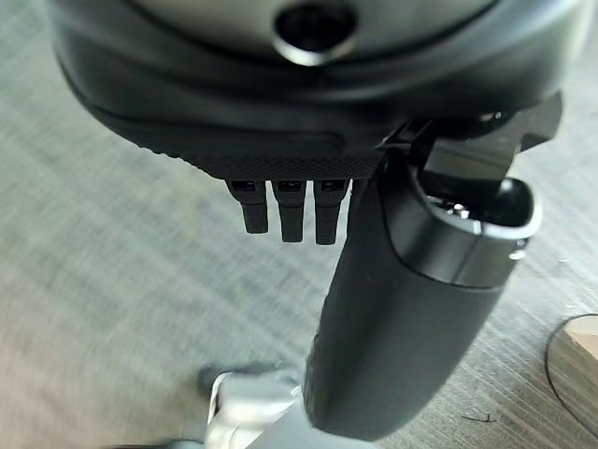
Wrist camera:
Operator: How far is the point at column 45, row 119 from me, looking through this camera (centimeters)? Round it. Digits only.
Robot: 52
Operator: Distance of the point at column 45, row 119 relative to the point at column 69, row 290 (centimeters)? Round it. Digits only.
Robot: 32
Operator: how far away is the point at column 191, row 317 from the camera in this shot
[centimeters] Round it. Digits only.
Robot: 53
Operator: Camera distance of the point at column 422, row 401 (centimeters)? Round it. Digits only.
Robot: 8
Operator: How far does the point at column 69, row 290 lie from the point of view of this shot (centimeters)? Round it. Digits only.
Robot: 51
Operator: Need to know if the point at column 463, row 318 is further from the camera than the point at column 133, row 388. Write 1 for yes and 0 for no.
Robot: 0
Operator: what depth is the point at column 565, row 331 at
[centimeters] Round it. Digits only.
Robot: 65
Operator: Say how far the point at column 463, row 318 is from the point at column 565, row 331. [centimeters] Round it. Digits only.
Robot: 83
